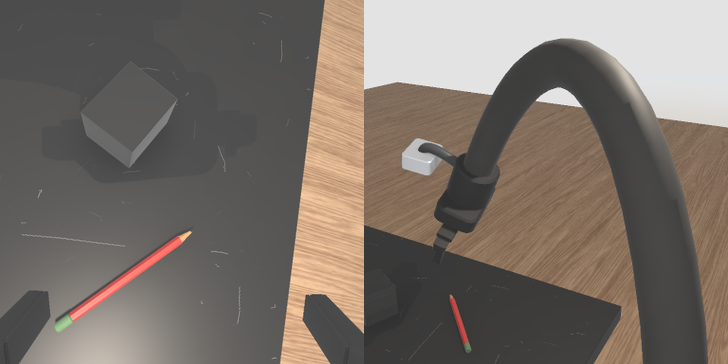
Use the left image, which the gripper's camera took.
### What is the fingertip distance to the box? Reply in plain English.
The box sits 16.7 centimetres from the gripper's fingertips.

